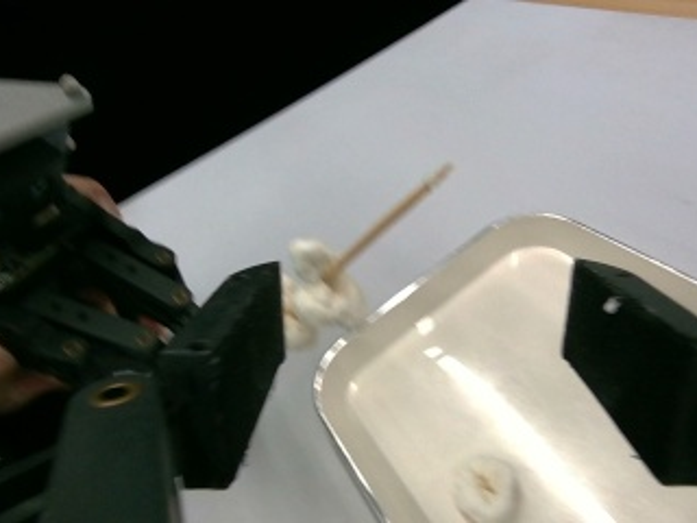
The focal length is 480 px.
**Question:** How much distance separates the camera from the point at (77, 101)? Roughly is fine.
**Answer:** The depth is 6 in.

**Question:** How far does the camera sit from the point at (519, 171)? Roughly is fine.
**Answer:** The point at (519, 171) sits about 12 in away.

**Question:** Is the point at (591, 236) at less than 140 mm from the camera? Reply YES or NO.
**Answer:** NO

